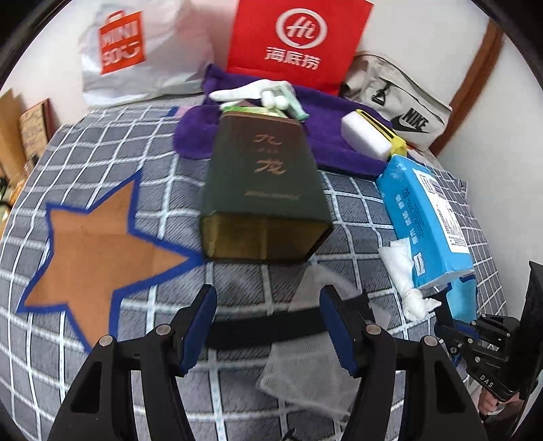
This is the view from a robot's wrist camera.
Hey, how wide's the dark green box at <261, 176>?
A: 1.5 inches
B: 2.9 inches
=> B
Need the farther of the white block at <367, 135> and the dark green box at <261, 176> from the camera.
A: the dark green box
B: the white block
=> B
